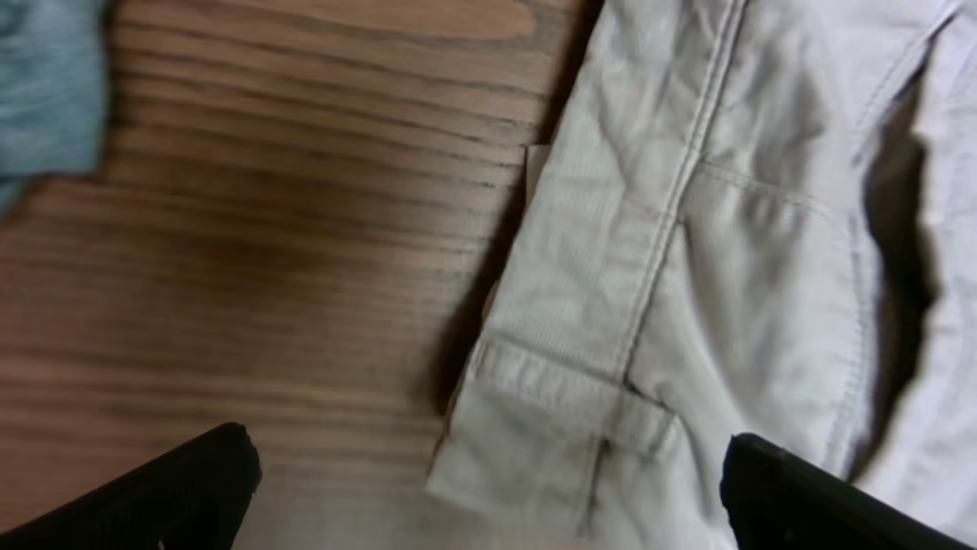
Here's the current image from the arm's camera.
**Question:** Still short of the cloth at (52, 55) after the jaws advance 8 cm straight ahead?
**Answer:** No.

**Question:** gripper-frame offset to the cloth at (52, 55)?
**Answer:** Left 95 mm, then up 68 mm, then forward 46 mm.

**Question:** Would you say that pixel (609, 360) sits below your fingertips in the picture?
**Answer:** No.

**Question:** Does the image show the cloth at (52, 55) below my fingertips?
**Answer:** No.

